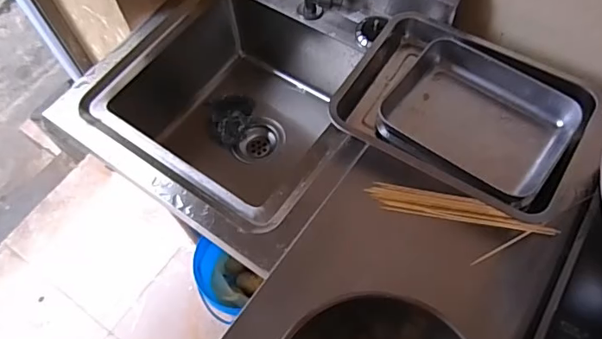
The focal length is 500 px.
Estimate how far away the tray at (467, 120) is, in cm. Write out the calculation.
Edge pixels: (402, 79), (560, 159)
True size ≈ 27.0 cm
Apparent size = √((560 - 402)² + (159 - 79)²) = 177 px
Depth = focal length · true size / apparent size = 500 · 27.0 / 177 = 76.3 cm
